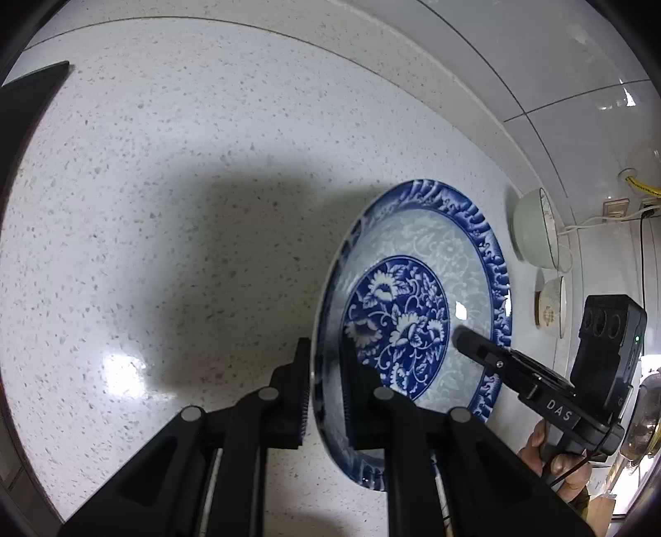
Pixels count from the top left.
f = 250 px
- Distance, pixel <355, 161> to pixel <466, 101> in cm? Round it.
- 18 cm
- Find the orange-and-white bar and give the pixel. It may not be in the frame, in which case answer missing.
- missing
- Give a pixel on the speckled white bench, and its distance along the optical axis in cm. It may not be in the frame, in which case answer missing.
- <174, 174>, 10 cm
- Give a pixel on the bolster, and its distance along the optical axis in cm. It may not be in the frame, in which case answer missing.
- missing
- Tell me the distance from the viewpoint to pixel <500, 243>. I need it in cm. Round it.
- 27 cm
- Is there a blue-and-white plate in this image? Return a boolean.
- true
